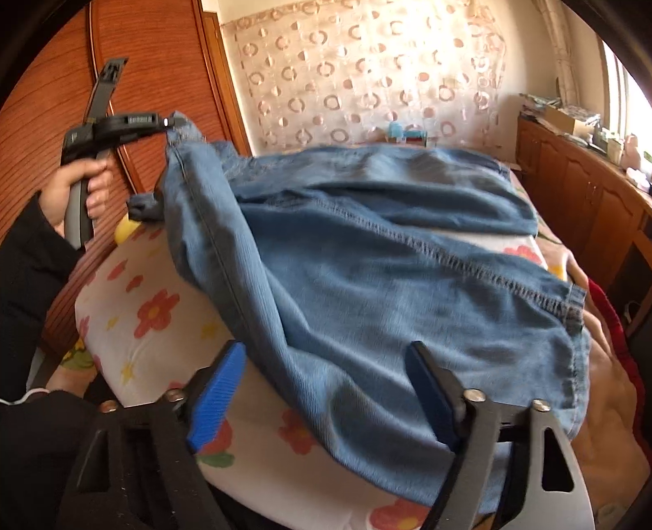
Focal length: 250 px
Between the bed at (142,326) and the jeans at (368,285), what's the distance? 8.6 inches.
Which is farther out, the spot at pixel (529,153) or the bed at (142,326)? The spot at pixel (529,153).
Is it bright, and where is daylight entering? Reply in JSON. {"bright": true, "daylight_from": "window at the right"}
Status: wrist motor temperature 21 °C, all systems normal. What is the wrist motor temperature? The wrist motor temperature is 21 °C.
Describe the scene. A pair of blue denim jeans is spread out on a bed with a floral sheet, with dark gripper jaws in the foreground. On the left, a person's hand holds another black gripper device near the jeans. Wooden furniture and a patterned curtain or panel are in the background.
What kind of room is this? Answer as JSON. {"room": "bedroom"}
Is the gap between the camera and the jeans at (368,285) smaller than 3 inches? Write 1 for yes and 0 for no. 0
